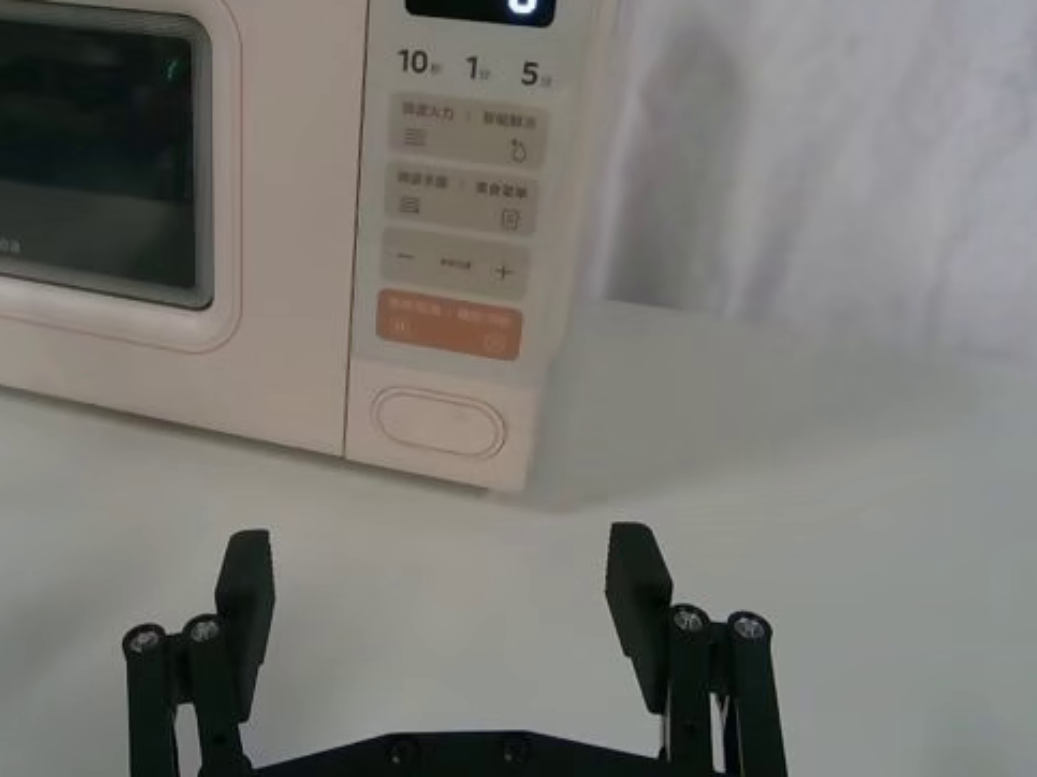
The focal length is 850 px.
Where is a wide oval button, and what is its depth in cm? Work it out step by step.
Pixel: (441, 419)
Edge pixels: (372, 408), (504, 437)
Apparent size = √((504 - 372)² + (437 - 408)²) = 135 px
Real size ≈ 5.8 cm
Depth = focal length · real size / apparent size = 850 · 5.8 / 135 = 36.5 cm
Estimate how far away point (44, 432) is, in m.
0.40
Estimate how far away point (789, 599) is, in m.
0.34
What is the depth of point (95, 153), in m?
0.36
